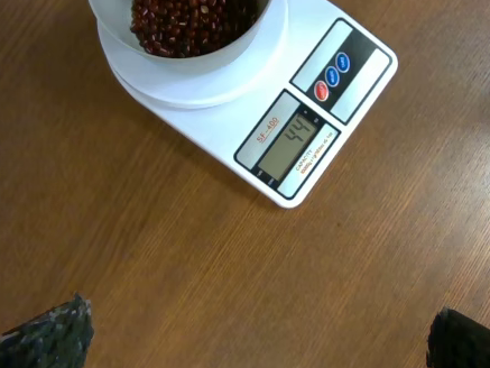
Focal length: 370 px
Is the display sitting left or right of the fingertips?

Right

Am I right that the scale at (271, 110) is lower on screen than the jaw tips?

No

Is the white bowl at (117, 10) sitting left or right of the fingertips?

Left

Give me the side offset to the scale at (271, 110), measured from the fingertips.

Right: 0.004 metres

